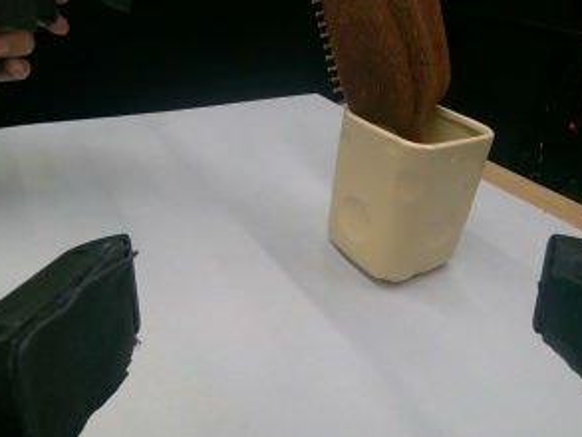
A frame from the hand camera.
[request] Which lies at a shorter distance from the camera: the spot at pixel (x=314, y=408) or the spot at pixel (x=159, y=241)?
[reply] the spot at pixel (x=314, y=408)
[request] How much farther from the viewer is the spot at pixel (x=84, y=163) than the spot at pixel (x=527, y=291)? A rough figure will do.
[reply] approximately 5 inches
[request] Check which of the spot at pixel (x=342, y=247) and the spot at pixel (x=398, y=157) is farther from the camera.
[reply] the spot at pixel (x=342, y=247)
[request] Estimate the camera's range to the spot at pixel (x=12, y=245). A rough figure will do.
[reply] approximately 13 inches
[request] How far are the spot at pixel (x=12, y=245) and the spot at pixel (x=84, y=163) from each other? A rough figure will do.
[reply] approximately 5 inches
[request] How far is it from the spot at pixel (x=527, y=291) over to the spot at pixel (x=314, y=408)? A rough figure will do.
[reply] approximately 8 inches
